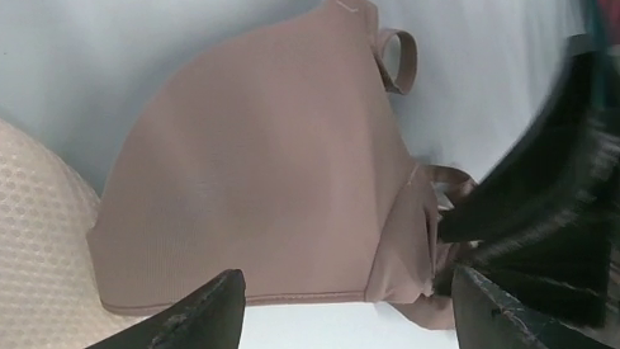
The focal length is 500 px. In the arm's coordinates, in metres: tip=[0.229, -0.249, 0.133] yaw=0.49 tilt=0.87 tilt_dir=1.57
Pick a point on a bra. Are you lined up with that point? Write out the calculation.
Bra: at (260, 179)
Where the gripper would land if it went straight down: (264, 235)
Error right in the picture ≈ -0.002 m
Error up in the picture ≈ 0.025 m
Picture right, in the arm's axes = (cos(yaw), sin(yaw)) = (cos(0.49), sin(0.49)) = (0.882, 0.471)
Picture up, in the arm's axes = (-sin(yaw), cos(yaw)) = (-0.471, 0.882)
Move = error right * picture right + error up * picture up = -0.002 * (0.882, 0.471) + 0.025 * (-0.471, 0.882) = (-0.014, 0.021) m
Target = tip + move = (0.229, -0.249) + (-0.014, 0.021) = (0.215, -0.228) m
Distance to move = sqrt((-0.014)^2 + 0.021^2) = 0.025 m
Lined up (within 0.02 m)? 0.025 >= 0.02, so no
